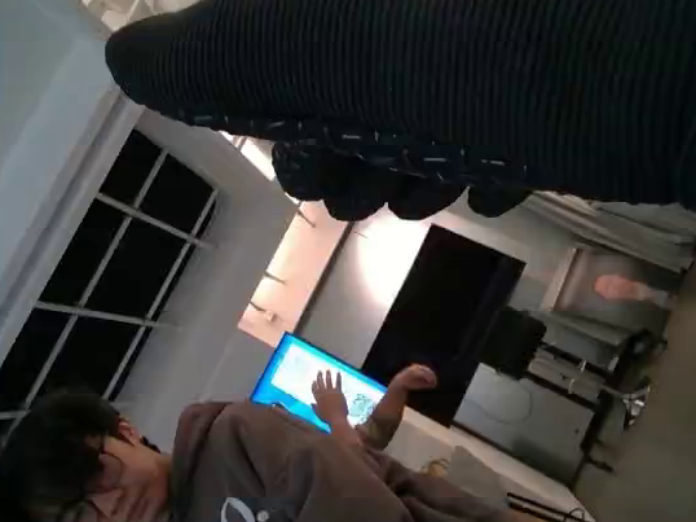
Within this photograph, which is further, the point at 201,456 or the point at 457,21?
the point at 201,456

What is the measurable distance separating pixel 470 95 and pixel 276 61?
32 millimetres

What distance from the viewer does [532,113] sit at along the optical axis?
0.228 ft

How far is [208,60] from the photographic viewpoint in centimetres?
8.9

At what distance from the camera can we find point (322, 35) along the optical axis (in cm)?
7.8

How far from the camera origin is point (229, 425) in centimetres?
74.3

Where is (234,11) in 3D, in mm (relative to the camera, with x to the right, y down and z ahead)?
(-18, -41, 85)

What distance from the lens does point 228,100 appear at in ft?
0.298

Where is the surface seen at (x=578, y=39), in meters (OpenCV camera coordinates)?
(0.029, -0.027, 0.064)

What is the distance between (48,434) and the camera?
0.677 meters

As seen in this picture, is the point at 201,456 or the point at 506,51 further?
the point at 201,456

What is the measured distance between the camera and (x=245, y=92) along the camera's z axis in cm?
8.9

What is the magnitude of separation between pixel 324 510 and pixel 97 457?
0.319 metres

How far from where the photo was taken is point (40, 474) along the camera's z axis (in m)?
0.657

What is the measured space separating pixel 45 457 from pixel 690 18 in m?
0.789

